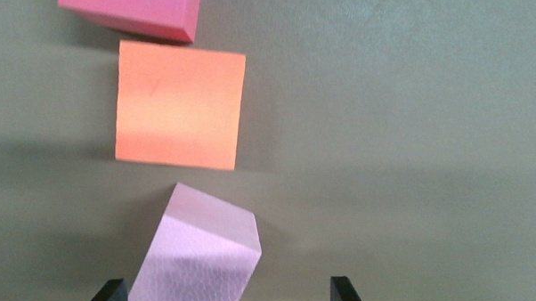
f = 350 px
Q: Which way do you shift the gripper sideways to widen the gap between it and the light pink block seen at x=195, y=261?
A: right
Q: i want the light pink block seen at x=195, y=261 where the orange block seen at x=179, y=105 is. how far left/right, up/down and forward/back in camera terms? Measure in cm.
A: left by 0.6 centimeters, up by 8.3 centimeters, back by 1.4 centimeters
